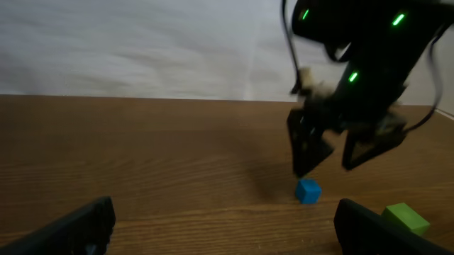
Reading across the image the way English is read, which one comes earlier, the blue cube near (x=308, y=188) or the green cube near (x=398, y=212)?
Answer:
The blue cube.
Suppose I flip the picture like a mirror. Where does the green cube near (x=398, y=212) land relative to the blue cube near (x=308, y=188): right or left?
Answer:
Left.
